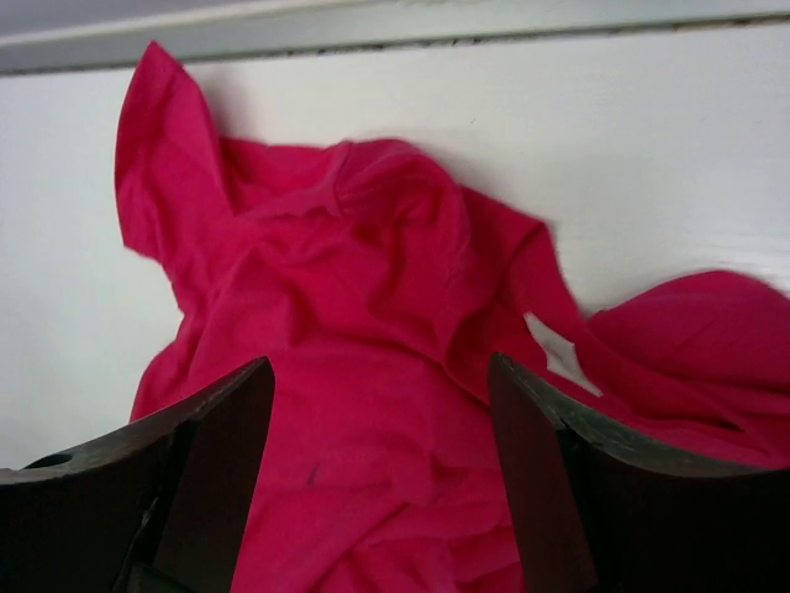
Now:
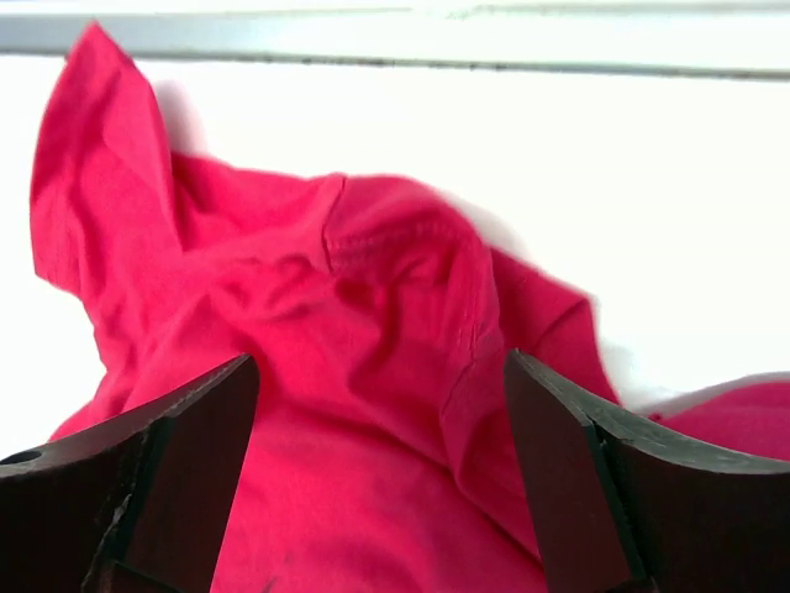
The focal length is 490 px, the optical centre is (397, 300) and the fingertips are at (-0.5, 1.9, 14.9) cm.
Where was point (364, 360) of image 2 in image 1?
[377, 287]
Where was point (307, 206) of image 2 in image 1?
[324, 169]
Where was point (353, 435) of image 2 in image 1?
[371, 347]
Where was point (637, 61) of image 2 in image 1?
[587, 23]
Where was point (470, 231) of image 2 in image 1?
[447, 177]
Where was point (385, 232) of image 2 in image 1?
[381, 184]
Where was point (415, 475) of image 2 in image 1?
[418, 371]
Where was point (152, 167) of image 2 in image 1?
[205, 151]
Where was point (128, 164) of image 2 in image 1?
[187, 151]
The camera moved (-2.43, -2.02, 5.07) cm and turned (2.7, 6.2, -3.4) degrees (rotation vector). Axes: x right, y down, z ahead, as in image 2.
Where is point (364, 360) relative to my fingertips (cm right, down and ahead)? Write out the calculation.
Same point in image 1: (377, 287)
Lens distortion: small
With the camera's turn undone = (377, 287) rotated by (-2.7, -6.2, 3.4) degrees = (324, 307)
Disparity in y = 307 − 360 = -53 px
Pixels from centre = 307 − 300 = 7 px
Depth = (focal length × move down − pixels from centre × move ahead) / disparity = (490 × (-2.02) − 7 × 5.07) / (-53) = (-989.8 − 35.49) / (-53) = -1025.29 / (-53) = 19.3 cm
Right of the camera = (x − centre x) × depth / focal length = (364 − 397) × 19.3 / 490 = -1.3 cm
Down from the camera = (y − centre y) × depth / focal length = (360 − 300) × 19.3 / 490 = 2.4 cm
Offset = (right, down, depth) − fingertips = (-1.3, 2.4, 19.3) − (-0.5, 1.9, 14.9) = (-0.8, 0.5, 4.4) cm
Is that point where the fingertips would close? no
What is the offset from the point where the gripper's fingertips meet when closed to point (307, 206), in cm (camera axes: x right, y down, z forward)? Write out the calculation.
Same point in image 1: (324, 169)
Lens distortion: small
With the camera's turn undone = (324, 169) rotated by (-2.7, -6.2, 3.4) degrees = (277, 185)
Disparity in x = 277 − 307 = -30 px
Pixels from centre = 277 − 397 = -120 px
Depth = (focal length × move right − pixels from centre × move ahead) / disparity = (490 × (-2.43) − (-120) × 5.07) / (-30) = (-1190.7 − (-608.4)) / (-30) = -582.3 / (-30) = 19.4 cm
Right of the camera = (x − centre x) × depth / focal length = (307 − 397) × 19.4 / 490 = -3.6 cm
Down from the camera = (y − centre y) × depth / focal length = (206 − 300) × 19.4 / 490 = -3.7 cm
Offset = (right, down, depth) − fingertips = (-3.6, -3.7, 19.4) − (-0.5, 1.9, 14.9) = (-3.1, -5.6, 4.5) cm
Is that point where the fingertips would close? no
